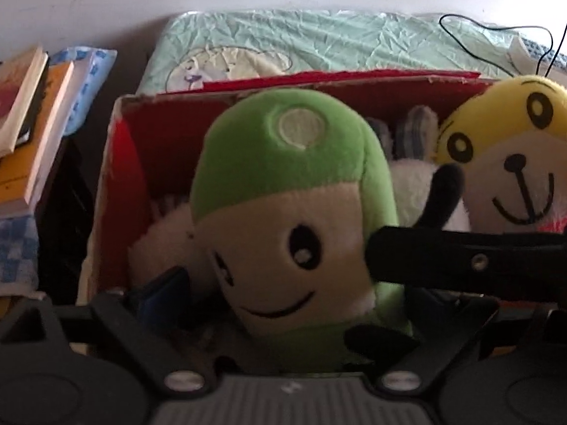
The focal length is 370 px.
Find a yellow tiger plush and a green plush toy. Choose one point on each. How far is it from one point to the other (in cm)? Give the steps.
Yellow tiger plush: at (532, 161), depth: about 16.6 cm
Green plush toy: at (298, 191), depth: about 10.2 cm
Offset in the image plane: about 12.5 cm
Depth offset = 16.6 - 10.2 = 6.4 cm
Total distance = sqrt(offset in the image plane^2 + depth offset^2) = sqrt(12.5^2 + 6.4^2) = 14.0 cm
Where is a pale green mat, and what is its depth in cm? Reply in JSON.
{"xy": [333, 42], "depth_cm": 48.6}
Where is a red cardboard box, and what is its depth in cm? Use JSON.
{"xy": [124, 161], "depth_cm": 18.0}
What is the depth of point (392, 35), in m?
0.52
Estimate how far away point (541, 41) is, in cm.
52.2
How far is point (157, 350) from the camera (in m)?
0.07
